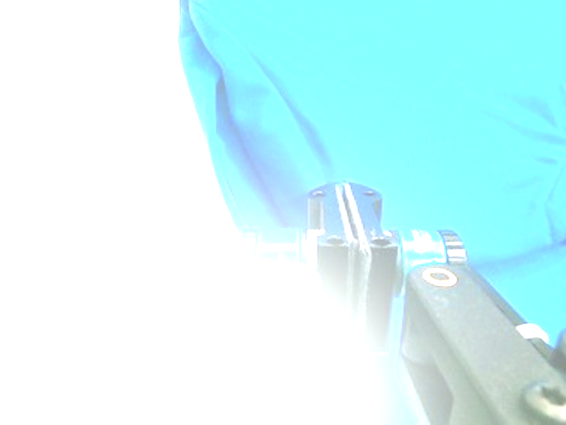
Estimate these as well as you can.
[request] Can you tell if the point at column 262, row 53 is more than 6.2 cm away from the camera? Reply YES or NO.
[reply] YES
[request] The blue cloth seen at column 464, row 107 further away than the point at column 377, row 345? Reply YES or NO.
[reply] YES
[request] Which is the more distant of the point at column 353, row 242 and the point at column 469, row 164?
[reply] the point at column 469, row 164
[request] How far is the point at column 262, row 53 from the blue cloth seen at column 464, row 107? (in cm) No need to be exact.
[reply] 9 cm
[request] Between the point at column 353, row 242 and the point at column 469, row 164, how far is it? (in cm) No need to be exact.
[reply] 10 cm
